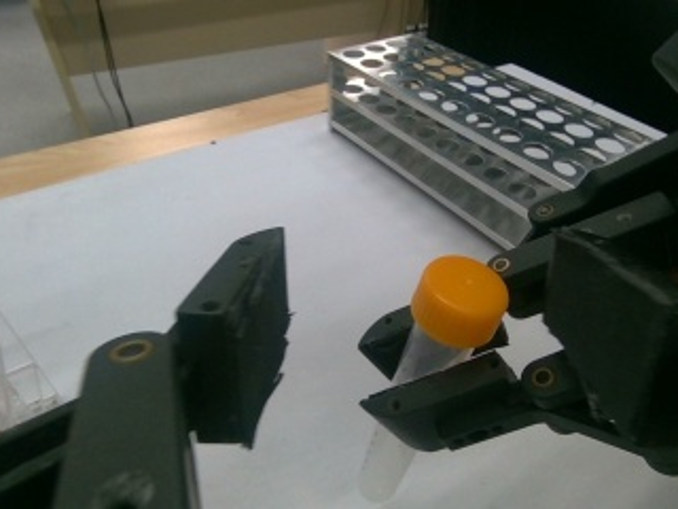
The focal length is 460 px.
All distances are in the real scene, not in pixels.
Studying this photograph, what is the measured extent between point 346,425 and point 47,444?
172mm

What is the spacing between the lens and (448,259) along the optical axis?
0.370 ft

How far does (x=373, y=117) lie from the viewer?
1.214 ft

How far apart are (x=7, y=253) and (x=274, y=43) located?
1428 mm

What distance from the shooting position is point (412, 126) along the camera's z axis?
0.350 metres

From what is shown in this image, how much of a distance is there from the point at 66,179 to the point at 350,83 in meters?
0.256

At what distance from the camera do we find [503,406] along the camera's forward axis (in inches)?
4.18

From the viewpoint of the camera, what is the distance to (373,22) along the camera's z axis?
162.5 cm

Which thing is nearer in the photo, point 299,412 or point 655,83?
point 299,412

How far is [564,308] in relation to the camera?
0.084 metres

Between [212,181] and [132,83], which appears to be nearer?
[212,181]

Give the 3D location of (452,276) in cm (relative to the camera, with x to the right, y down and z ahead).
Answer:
(2.7, 0.5, 10.9)

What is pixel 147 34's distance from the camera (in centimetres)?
135.7

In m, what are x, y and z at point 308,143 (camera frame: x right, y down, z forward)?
(-0.027, -0.101, 0.419)

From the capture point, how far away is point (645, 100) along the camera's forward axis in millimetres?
934

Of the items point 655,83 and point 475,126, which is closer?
point 475,126

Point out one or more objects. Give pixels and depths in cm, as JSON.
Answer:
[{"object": "capped tube", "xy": [420, 359], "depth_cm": 11.7}, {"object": "orange cap", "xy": [458, 297], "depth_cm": 10.4}]

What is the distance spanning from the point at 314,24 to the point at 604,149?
4.884 feet
